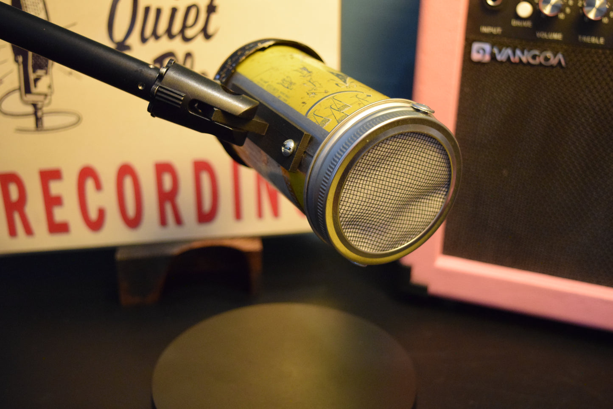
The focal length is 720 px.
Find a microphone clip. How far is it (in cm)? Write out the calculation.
Pixel: (203, 105)
Endpoints: (154, 84), (264, 131)
Span in pixels = √((264 - 154)² + (131 - 84)²) = 120 px
Actual span ≈ 5.3 cm
Distance = focal length × actual span / span in pixels = 720 × 5.3 / 120 = 31.8 cm
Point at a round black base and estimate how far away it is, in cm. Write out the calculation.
Pixel: (284, 362)
Endpoints: (155, 365), (411, 362)
Span in pixels = √((411 - 155)² + (365 - 362)²) = 256 px
Actual span ≈ 14.3 cm
Distance = focal length × actual span / span in pixels = 720 × 14.3 / 256 = 40.2 cm
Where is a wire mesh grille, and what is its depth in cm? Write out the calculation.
Pixel: (395, 191)
Endpoints: (352, 243), (436, 140)
Span in pixels = √((436 - 352)² + (243 - 140)²) = 133 px
Actual span ≈ 5.9 cm
Distance = focal length × actual span / span in pixels = 720 × 5.9 / 133 = 31.9 cm
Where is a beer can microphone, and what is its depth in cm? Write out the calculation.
Pixel: (344, 151)
Endpoints: (230, 56), (435, 229)
Span in pixels = √((435 - 230)² + (229 - 56)²) = 268 px
Actual span ≈ 11.9 cm
Distance = focal length × actual span / span in pixels = 720 × 11.9 / 268 = 32.0 cm
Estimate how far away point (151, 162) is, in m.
0.512
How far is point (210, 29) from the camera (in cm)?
49.4
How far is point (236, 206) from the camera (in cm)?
53.5
